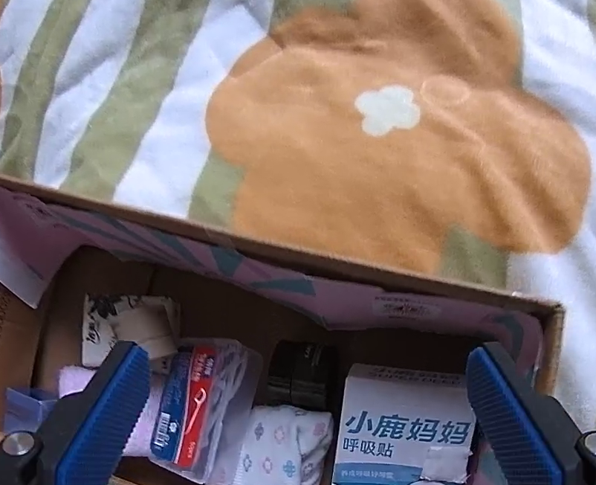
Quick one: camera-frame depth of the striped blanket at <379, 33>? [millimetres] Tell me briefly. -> Roughly 324 millimeters.
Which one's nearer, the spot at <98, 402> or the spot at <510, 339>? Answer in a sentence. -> The spot at <98, 402> is nearer.
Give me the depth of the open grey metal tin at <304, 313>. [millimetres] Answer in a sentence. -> No open grey metal tin in view, so I can't say.
